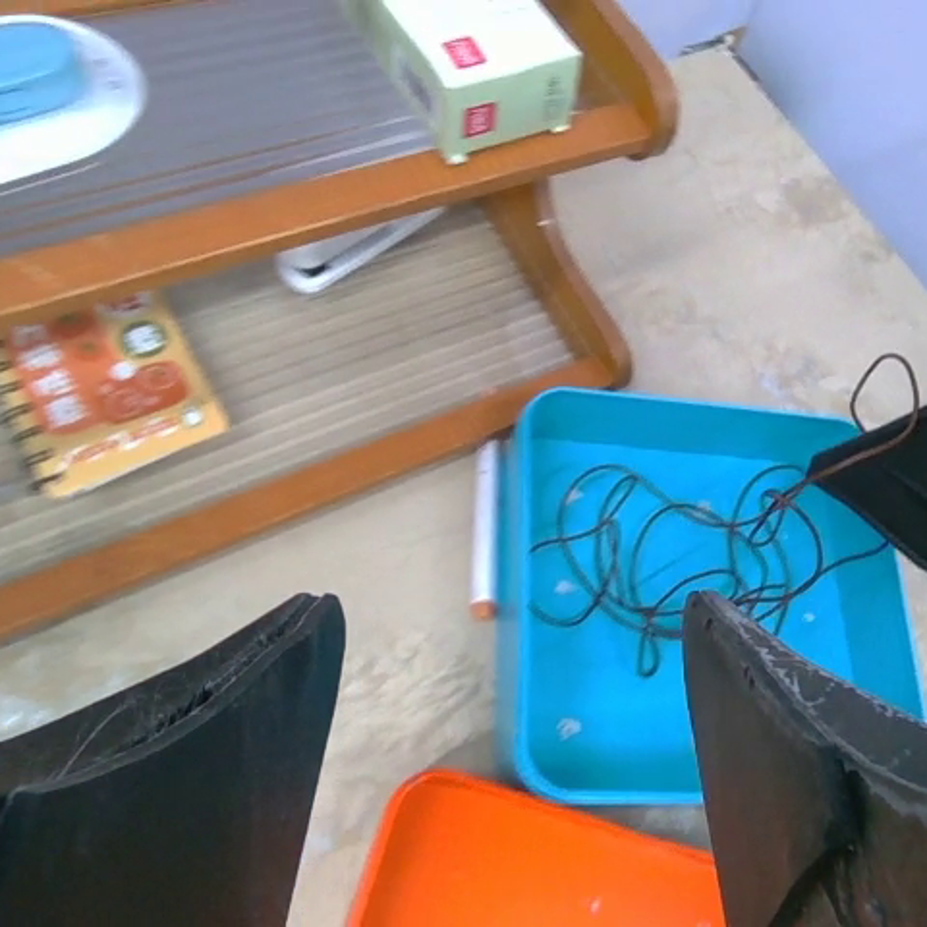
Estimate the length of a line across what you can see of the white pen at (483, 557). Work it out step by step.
Real span ≈ 9.1 cm
Endpoints: (482, 619), (487, 443)
Span in the image = √((487 - 482)² + (619 - 443)²) = 176 px
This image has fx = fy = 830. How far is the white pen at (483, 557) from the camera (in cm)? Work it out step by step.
Distance from the camera = focal length × real span / span in the image = 830 × 9.1 / 176 = 42.9 cm
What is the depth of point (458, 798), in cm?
36.1
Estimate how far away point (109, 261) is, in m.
0.260
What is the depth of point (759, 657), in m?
0.107
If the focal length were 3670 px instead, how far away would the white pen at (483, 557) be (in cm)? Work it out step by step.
Distance from the camera = focal length × real span / span in the image = 3670 × 9.1 / 176 = 189.8 cm
